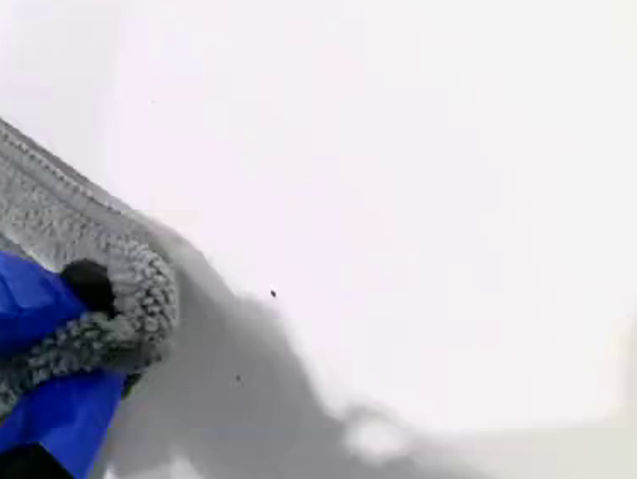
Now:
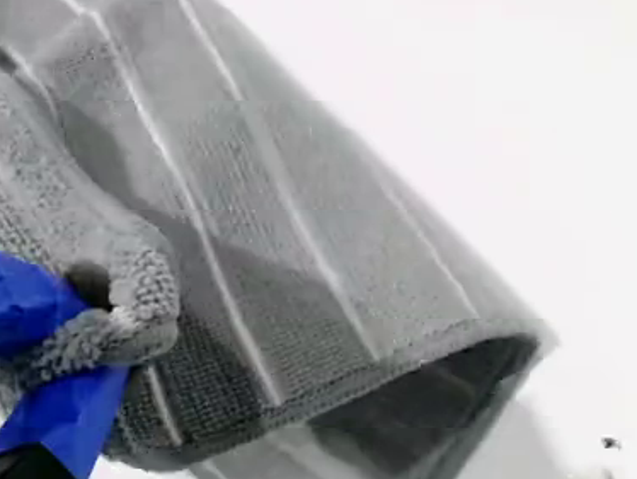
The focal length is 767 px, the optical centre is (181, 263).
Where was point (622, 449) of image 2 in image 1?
out of view
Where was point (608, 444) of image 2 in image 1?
out of view
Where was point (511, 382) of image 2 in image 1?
out of view
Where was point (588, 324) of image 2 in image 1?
out of view
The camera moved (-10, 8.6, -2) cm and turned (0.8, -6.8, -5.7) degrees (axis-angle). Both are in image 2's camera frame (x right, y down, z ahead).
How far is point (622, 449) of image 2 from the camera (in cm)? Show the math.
In image 1: out of view, so can't triangulate
Depth ≈ 18.9 cm
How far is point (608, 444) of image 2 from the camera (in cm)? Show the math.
In image 1: out of view, so can't triangulate
Depth ≈ 19.1 cm
